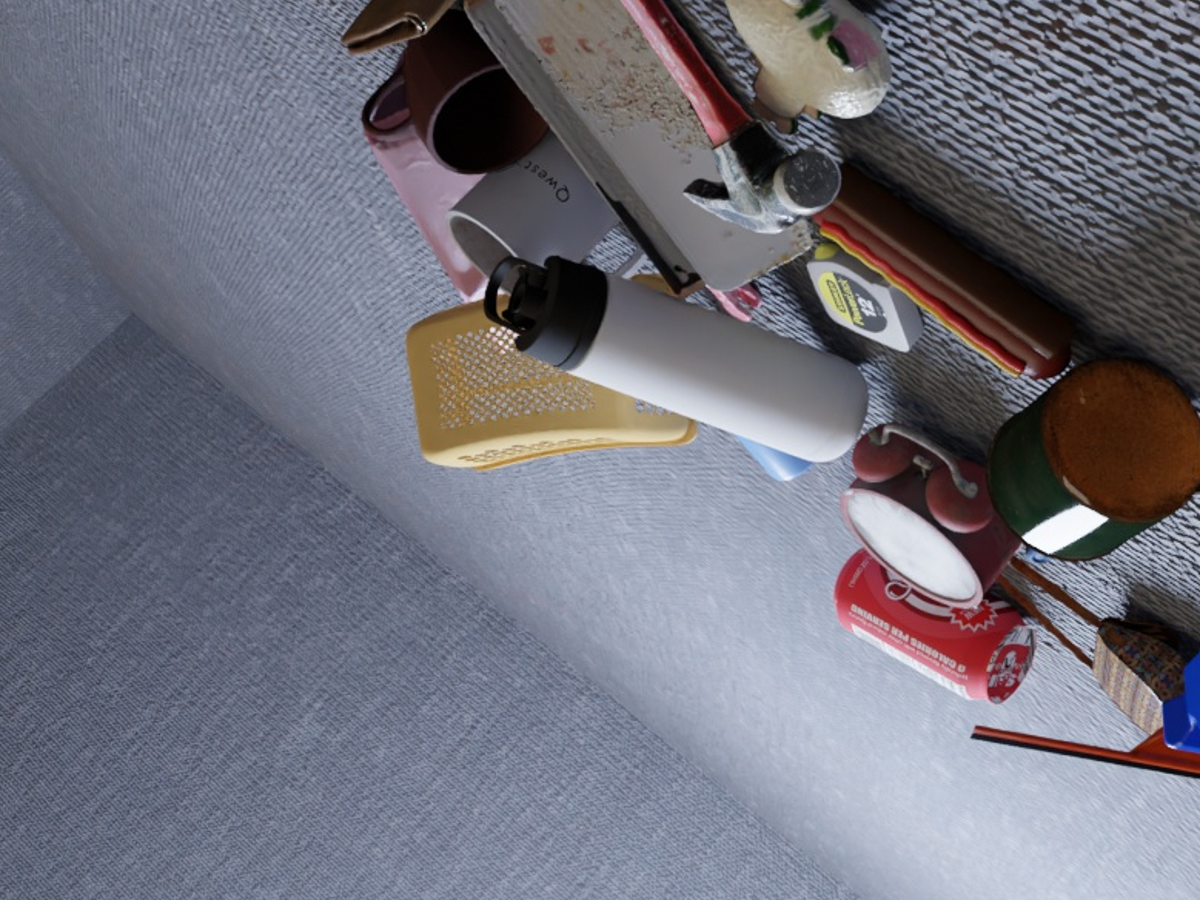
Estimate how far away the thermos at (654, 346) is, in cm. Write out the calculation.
Opposite edges: (488, 286), (863, 424)
Physical size parallel to the image plane: about 24.6 cm
Size in pixels = sqrt((863 - 488)^2 + (424 - 286)^2) = 400 px
Focal length: about 1410 px
Depth = focal length * physical size / size in pixels = 1410 * 24.6 / 400 = 86.7 cm
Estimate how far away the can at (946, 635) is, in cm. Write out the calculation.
Opposite edges: (838, 573), (1028, 669)
Physical size parallel to the image plane: about 15.8 cm
Size in pixels = sqrt((1028 - 838)^2 + (669 - 573)^2) = 213 px
Depth = focal length * physical size / size in pixels = 1410 * 15.8 / 213 = 104.6 cm
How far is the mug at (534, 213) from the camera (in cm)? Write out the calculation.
Opposite edges: (470, 263), (589, 180)
Physical size parallel to the image plane: about 9.4 cm
Size in pixels = sqrt((589 - 470)^2 + (263 - 180)^2) = 145 px
Depth = focal length * physical size / size in pixels = 1410 * 9.4 / 145 = 91.4 cm
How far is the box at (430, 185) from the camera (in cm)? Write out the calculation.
Opposite edges: (363, 104), (482, 295)
Physical size parallel to the image plane: about 16.7 cm
Size in pixels = sqrt((482 - 363)^2 + (295 - 104)^2) = 225 px
Depth = focal length * physical size / size in pixels = 1410 * 16.7 / 225 = 104.7 cm
